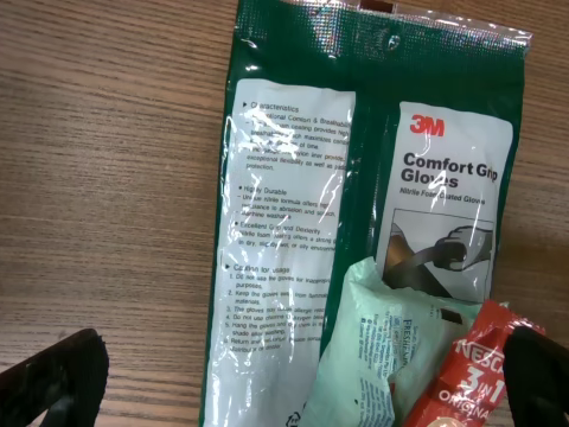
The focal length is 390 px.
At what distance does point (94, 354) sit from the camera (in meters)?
0.089

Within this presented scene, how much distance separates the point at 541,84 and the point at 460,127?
0.190ft

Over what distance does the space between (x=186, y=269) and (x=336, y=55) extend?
4.65 inches

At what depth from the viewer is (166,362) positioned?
0.181 meters

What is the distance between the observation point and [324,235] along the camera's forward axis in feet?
0.553

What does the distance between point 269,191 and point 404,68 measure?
0.277 ft

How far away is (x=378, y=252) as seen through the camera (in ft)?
0.567

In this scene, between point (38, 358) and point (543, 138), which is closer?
point (38, 358)

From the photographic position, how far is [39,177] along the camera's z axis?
6.74 inches

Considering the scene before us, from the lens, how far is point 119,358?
0.589 feet

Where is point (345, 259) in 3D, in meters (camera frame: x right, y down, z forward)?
(0.027, 0.020, 0.171)

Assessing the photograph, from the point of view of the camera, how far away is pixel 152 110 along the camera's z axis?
172 millimetres

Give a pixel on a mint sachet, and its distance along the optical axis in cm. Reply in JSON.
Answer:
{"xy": [372, 332], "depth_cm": 14.0}

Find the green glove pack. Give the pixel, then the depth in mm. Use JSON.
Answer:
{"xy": [285, 214], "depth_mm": 165}

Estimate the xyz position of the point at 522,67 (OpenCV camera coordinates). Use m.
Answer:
(0.117, -0.072, 0.181)

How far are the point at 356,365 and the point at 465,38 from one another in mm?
157

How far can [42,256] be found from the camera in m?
0.174

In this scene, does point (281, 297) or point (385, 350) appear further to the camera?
point (281, 297)

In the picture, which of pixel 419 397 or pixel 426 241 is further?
pixel 426 241
